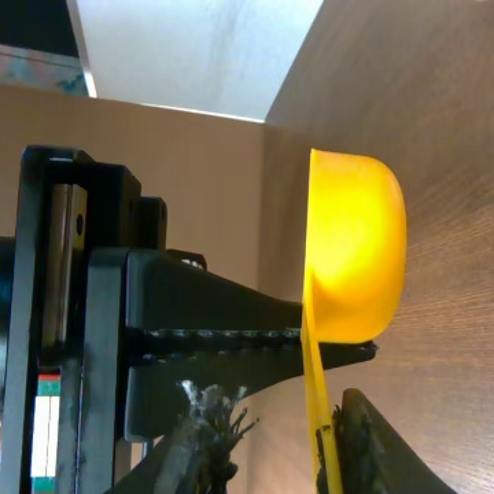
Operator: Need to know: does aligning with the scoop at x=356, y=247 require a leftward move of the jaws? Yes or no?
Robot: No
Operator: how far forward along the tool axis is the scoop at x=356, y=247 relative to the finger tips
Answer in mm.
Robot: 26 mm
